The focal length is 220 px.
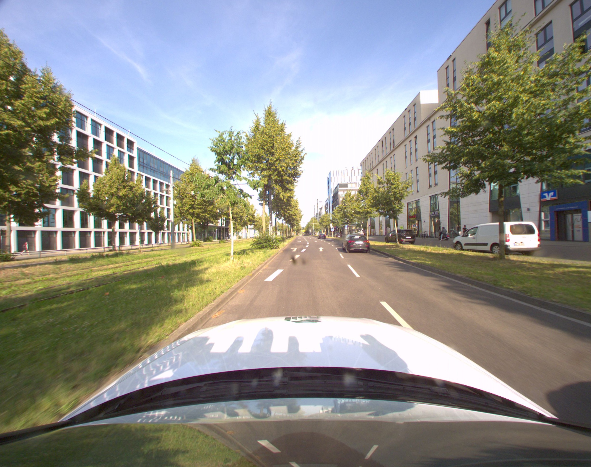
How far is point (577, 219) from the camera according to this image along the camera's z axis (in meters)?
17.5

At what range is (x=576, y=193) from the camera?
17.5m

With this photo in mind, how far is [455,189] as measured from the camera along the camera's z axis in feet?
34.4

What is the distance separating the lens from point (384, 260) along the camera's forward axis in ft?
40.6

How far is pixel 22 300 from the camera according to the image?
5.52 meters

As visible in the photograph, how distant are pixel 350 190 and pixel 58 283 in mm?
36881

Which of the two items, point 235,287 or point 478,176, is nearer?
point 235,287

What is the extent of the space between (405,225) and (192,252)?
4101cm

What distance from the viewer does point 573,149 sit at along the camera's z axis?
6840 mm

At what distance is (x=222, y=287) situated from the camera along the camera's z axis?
5.74m

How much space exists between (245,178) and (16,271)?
474 inches

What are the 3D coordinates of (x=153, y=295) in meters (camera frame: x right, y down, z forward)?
(-3.45, 1.46, 5.21)

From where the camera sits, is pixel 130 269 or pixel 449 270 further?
pixel 130 269

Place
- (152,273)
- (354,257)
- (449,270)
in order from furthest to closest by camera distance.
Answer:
(354,257) > (152,273) > (449,270)

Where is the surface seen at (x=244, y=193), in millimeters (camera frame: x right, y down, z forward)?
(-2548, -1769, 10147)

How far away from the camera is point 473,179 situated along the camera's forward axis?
8.36 m

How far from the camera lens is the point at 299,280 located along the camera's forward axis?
23.9ft

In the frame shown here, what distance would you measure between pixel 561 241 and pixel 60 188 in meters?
46.2

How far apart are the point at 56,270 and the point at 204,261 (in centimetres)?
706

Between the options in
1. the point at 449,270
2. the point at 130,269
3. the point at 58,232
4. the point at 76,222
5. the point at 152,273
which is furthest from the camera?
the point at 76,222

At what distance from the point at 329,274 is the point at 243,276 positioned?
3.22 meters

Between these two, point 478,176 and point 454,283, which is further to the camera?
point 478,176

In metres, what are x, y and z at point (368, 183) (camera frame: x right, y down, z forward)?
(9.05, -6.28, 28.94)
